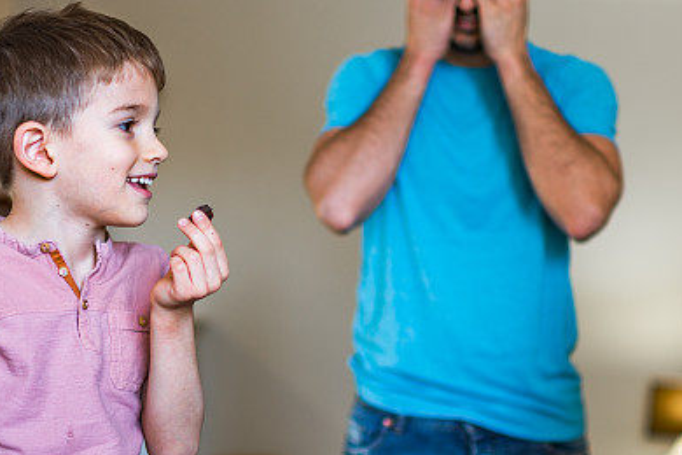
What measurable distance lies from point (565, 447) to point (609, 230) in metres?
4.11

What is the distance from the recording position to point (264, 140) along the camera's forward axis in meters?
5.58

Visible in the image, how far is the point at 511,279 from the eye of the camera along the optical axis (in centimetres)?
169

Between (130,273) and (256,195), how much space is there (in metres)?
4.34

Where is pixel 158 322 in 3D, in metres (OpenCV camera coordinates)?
(-0.18, 0.09, 1.18)

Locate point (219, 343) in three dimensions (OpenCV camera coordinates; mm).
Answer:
(-544, 522, 5515)

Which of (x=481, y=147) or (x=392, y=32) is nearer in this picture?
(x=481, y=147)

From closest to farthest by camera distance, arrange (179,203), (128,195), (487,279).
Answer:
(128,195) → (487,279) → (179,203)

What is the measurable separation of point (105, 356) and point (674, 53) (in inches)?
194

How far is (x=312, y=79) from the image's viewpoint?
559 cm

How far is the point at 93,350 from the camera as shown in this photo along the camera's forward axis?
1188 mm

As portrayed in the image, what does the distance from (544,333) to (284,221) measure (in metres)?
3.96

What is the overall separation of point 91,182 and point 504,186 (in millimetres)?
702

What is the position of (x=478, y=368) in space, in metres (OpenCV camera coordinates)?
(0.18, 0.19, 1.63)

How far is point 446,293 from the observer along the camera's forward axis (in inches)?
65.7

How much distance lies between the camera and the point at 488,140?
177 centimetres

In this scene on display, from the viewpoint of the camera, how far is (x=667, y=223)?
18.7 ft

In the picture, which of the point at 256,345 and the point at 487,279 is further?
the point at 256,345

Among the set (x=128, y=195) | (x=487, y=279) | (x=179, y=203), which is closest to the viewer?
(x=128, y=195)

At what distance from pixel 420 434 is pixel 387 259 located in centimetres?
26

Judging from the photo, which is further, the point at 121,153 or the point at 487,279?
the point at 487,279

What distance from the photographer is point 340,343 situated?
559 centimetres

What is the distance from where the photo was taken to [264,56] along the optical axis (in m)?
5.60
